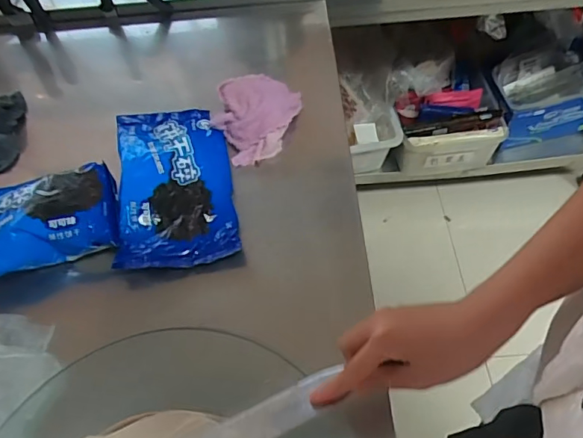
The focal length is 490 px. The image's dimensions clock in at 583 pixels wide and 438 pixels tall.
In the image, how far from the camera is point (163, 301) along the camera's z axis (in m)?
0.581

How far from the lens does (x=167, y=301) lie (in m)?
0.579

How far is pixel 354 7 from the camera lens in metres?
0.903

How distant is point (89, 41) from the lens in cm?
94.2

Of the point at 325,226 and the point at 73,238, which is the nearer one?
the point at 73,238

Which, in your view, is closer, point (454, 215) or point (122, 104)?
point (122, 104)

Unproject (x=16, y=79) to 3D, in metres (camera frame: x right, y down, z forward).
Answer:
(-0.556, -0.282, 0.985)

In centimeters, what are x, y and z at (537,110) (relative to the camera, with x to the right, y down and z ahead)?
(69.3, -30.3, 136.7)

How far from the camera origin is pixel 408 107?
1433 mm

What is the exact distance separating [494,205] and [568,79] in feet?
1.646

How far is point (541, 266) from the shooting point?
35.1 centimetres

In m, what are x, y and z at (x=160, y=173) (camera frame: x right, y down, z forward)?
(-0.169, -0.058, 0.628)

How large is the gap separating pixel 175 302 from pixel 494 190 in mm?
1423

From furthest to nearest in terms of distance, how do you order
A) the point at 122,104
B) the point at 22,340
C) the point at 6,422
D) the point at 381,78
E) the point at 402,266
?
the point at 402,266
the point at 381,78
the point at 122,104
the point at 22,340
the point at 6,422

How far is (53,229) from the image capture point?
1.792ft

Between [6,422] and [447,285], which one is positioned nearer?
[6,422]

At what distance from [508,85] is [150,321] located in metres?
1.275

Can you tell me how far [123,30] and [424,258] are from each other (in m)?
1.071

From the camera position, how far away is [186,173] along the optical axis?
0.632 m

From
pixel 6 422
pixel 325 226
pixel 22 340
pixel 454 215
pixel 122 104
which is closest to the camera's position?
pixel 6 422

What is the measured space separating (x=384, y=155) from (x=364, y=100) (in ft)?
0.538

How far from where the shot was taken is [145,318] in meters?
0.573

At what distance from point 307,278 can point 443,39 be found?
47.89 inches
